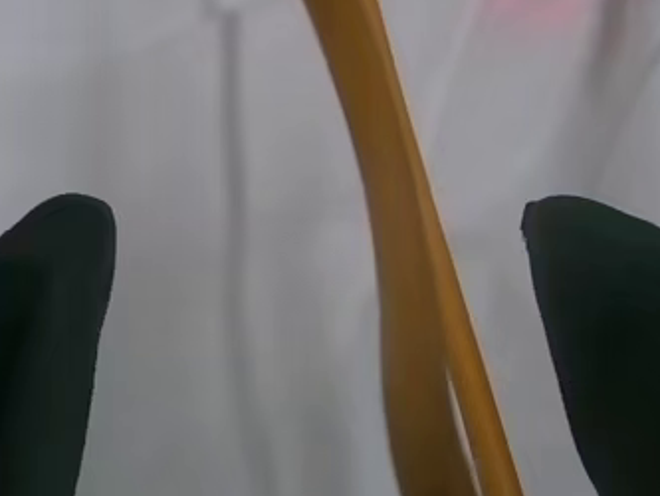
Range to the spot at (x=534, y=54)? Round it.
Roughly 10 in

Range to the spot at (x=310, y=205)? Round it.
Roughly 9 in

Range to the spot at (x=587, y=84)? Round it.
Roughly 10 in

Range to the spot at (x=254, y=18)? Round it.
Roughly 10 in

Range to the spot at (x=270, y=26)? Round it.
Roughly 10 in

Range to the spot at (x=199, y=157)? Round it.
Roughly 9 in

